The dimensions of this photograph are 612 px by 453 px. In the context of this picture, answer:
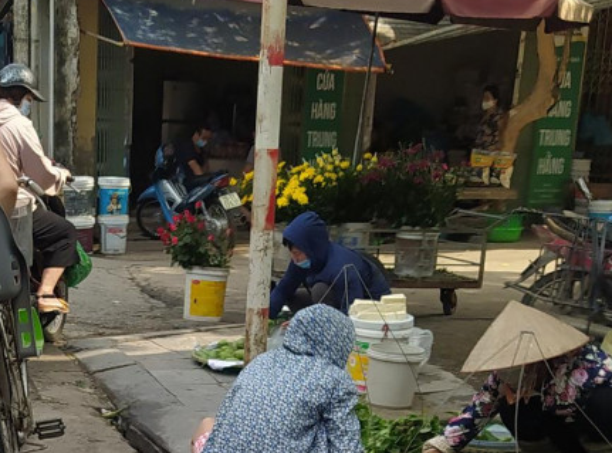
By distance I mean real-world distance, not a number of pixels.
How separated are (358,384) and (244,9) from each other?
6.95 meters

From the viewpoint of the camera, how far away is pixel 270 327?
660 cm

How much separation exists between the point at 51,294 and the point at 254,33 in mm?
5825

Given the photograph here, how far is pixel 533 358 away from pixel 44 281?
3593 millimetres

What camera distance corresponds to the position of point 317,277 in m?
6.23

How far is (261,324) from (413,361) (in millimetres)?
1027

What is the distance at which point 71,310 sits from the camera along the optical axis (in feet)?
27.1

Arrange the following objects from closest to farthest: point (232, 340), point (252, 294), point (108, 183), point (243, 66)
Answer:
point (252, 294) → point (232, 340) → point (108, 183) → point (243, 66)

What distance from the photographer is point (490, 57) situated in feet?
53.5

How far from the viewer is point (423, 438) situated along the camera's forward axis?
481 cm

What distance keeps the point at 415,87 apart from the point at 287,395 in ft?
42.8

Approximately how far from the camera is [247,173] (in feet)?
25.0

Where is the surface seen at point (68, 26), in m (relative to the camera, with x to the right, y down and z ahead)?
(-2.70, -2.28, 11.47)

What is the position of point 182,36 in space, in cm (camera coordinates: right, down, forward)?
(-136, -209, 1112)

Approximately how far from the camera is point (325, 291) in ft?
20.2

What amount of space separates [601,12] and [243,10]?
5060 millimetres

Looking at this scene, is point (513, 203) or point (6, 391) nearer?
point (6, 391)

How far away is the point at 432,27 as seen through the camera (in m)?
11.6

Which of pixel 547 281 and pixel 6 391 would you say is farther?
pixel 547 281

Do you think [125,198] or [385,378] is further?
[125,198]

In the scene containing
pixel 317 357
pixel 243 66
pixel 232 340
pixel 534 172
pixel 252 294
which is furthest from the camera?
pixel 243 66

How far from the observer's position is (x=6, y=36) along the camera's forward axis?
18.4m

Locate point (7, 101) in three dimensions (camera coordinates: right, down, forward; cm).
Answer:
(-201, -84, 676)
